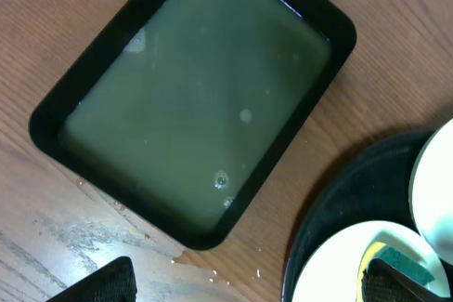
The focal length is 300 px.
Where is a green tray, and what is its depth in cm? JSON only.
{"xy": [193, 111], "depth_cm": 29.9}
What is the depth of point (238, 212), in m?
0.299
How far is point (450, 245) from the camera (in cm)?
34.0
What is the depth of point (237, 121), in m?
0.307
